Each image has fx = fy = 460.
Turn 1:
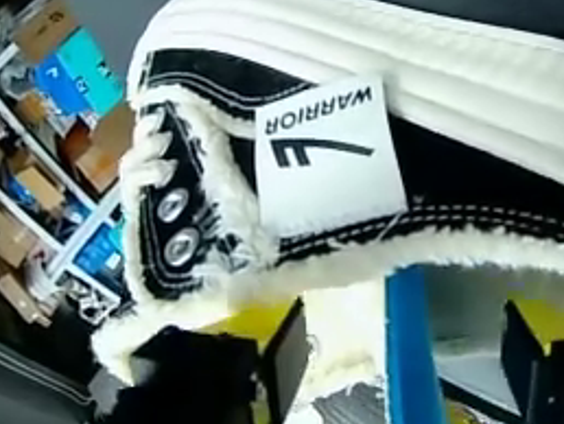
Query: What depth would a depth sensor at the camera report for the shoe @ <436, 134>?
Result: 0.09m
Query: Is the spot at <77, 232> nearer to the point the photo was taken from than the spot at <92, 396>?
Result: Yes
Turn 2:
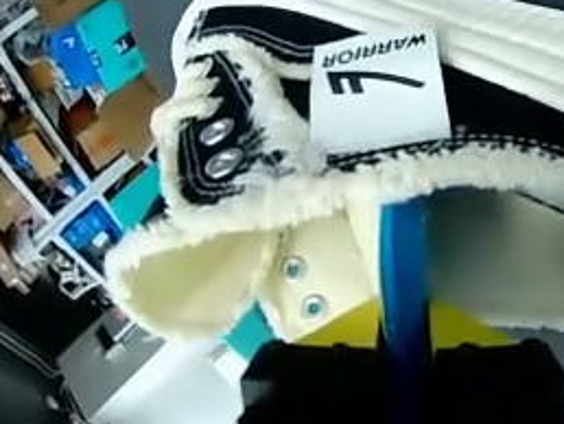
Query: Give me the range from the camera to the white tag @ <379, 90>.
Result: 0.10m
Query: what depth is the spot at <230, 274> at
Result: 0.17m
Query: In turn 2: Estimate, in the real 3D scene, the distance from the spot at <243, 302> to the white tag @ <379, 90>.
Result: 0.10m
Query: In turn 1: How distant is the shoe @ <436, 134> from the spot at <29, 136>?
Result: 2.75m
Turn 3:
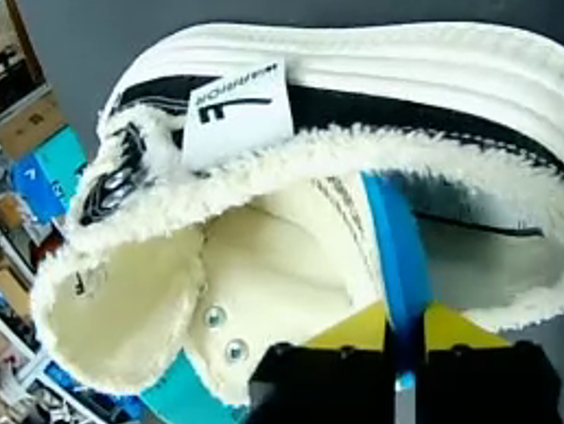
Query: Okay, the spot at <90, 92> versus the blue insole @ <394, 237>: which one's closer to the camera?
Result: The blue insole @ <394, 237>
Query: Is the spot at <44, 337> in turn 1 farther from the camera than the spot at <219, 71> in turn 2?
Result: Yes
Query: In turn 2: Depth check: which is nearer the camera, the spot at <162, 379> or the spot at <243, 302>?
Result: The spot at <243, 302>
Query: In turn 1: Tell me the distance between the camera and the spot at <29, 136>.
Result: 2.36m
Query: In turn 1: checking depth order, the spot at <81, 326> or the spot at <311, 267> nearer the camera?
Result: The spot at <311, 267>
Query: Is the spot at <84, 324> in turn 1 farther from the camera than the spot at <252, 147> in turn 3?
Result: Yes
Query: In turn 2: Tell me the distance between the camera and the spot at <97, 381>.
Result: 3.68m
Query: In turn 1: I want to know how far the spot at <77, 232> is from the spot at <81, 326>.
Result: 1.32m
